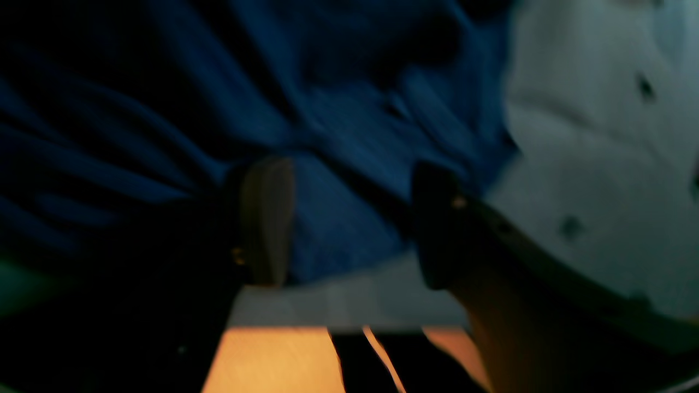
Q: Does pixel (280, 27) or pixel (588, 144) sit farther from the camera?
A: Pixel (588, 144) is more distant.
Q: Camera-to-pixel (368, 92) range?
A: Roughly 6.2 in from the viewpoint.
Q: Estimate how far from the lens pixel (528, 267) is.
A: Close to 2.4 in.
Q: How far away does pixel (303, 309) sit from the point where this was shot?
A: 7.0 in.
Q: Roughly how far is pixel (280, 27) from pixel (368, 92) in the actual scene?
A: I get 2.0 in.
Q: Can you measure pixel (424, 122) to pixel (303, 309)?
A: ~5.2 in
